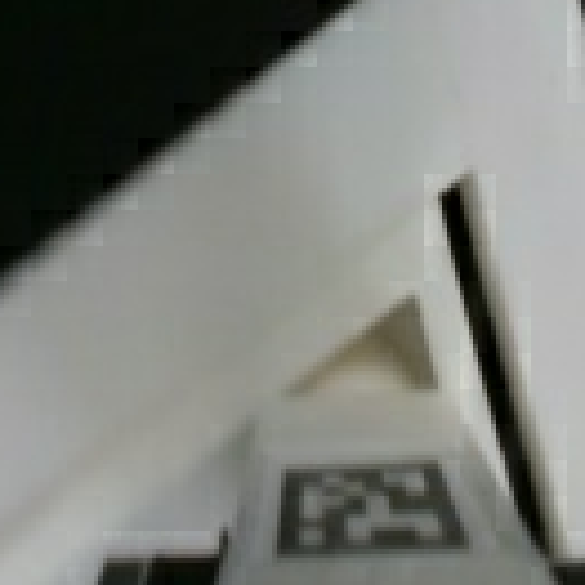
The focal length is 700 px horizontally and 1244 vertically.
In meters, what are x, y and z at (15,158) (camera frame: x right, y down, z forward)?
(-0.055, -0.015, 0.142)

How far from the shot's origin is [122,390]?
0.116 m

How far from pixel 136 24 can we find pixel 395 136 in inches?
2.26

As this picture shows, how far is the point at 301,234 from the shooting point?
0.110m

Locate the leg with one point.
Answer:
(377, 515)

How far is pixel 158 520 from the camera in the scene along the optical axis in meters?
0.144

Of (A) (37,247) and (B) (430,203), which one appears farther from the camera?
(A) (37,247)

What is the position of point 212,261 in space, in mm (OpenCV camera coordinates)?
(-13, -3, 112)

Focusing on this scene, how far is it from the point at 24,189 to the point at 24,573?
1.75 inches

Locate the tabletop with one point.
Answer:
(310,216)

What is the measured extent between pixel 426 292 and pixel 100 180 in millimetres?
68

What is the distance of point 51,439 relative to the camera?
0.386 ft

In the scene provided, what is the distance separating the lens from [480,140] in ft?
0.349

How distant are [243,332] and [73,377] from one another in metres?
0.028

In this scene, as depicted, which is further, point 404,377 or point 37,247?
point 37,247

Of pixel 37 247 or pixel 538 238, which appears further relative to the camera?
pixel 37 247

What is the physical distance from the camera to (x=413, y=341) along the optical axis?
116mm

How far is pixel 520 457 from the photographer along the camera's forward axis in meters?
0.114

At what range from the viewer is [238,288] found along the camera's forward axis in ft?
0.368
